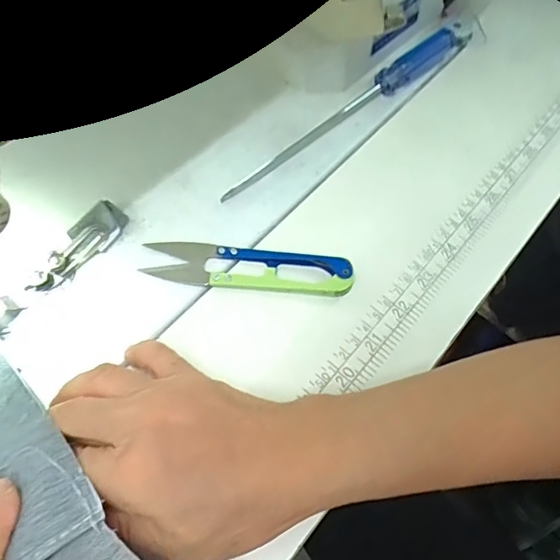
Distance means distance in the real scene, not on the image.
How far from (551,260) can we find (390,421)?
0.977ft

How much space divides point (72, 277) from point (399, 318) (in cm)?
18.7

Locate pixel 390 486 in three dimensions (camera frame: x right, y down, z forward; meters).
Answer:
(0.043, 0.081, 0.197)

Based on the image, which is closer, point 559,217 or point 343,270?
point 343,270

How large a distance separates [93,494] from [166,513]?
1.17 inches

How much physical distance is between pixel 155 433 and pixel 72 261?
0.454ft

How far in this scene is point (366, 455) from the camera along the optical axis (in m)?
0.197

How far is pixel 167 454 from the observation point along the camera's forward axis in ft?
0.634

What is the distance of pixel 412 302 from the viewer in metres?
0.284

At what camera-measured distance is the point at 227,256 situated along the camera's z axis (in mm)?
296

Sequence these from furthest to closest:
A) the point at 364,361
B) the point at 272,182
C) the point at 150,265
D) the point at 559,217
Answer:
the point at 559,217
the point at 272,182
the point at 150,265
the point at 364,361

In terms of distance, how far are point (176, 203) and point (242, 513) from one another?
0.623 feet

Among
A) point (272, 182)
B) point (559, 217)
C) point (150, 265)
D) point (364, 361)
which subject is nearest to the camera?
point (364, 361)

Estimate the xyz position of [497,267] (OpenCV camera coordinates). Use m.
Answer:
(0.126, -0.007, 0.293)

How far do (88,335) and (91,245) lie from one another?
54mm

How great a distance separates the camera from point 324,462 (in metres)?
0.195

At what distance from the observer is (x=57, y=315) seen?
0.921ft

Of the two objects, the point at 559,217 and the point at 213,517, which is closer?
the point at 213,517

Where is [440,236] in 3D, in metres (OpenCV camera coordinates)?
(0.097, -0.026, 0.307)

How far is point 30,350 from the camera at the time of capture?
268mm

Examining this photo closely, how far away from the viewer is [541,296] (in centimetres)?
44.2

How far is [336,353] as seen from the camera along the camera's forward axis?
27.0 centimetres

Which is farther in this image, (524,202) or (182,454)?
(524,202)
